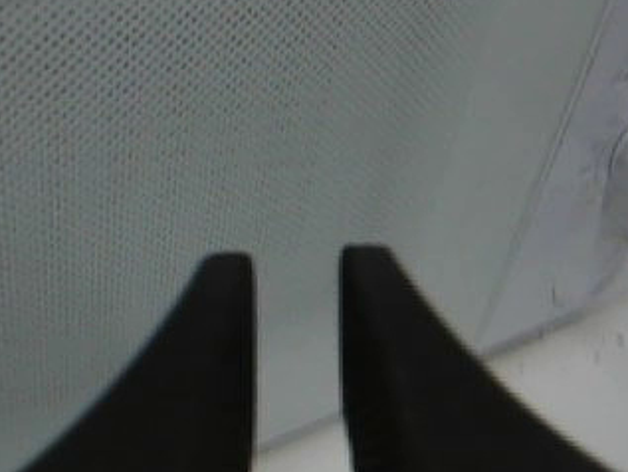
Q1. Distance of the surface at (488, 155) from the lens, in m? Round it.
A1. Approximately 0.27 m

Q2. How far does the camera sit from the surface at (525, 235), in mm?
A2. Approximately 313 mm

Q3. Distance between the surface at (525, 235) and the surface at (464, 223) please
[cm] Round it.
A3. Approximately 3 cm

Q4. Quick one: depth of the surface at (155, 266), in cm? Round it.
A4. Approximately 23 cm

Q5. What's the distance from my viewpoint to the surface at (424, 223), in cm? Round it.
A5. Approximately 28 cm

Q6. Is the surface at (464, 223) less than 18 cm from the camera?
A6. No

